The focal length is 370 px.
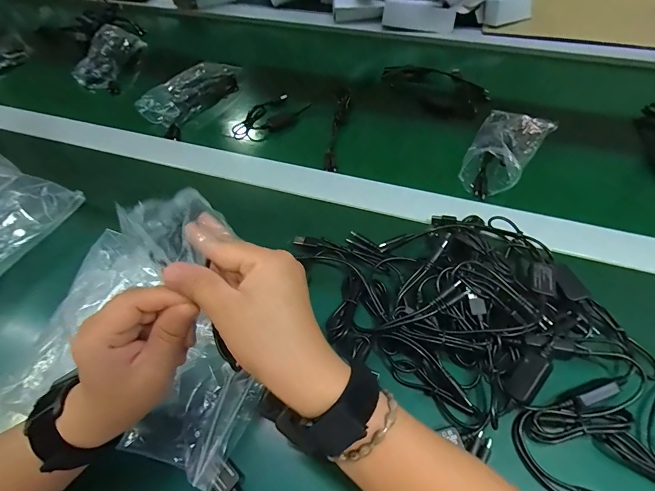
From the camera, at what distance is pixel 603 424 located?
0.296 m

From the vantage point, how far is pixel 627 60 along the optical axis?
0.671 meters

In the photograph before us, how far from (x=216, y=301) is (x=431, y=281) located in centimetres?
23.4

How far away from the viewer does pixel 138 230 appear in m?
0.337

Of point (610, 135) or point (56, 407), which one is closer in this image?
point (56, 407)

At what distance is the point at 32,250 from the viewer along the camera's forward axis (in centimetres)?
42.1

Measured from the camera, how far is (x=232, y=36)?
78.2 centimetres

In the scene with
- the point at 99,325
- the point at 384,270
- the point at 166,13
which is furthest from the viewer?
the point at 166,13

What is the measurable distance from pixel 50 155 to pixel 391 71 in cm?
57.6

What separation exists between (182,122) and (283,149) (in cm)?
16.5

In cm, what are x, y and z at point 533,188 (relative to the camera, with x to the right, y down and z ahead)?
(39.6, -11.0, 70.2)

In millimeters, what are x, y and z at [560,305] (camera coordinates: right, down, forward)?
(227, 59, 355)

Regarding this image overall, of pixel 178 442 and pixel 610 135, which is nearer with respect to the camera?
pixel 178 442

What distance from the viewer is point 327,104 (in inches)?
23.81

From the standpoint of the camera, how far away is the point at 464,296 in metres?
0.342

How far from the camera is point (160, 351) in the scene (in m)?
0.228

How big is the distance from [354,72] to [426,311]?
27.24 inches

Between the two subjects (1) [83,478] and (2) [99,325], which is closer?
(2) [99,325]

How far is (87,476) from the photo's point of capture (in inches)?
11.54

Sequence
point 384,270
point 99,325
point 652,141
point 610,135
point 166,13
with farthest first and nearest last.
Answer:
point 166,13 → point 610,135 → point 652,141 → point 384,270 → point 99,325

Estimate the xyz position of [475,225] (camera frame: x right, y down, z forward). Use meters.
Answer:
(0.173, -0.023, 0.426)

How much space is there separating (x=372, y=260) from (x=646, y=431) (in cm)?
27.6

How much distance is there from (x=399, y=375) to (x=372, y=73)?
2.366 feet
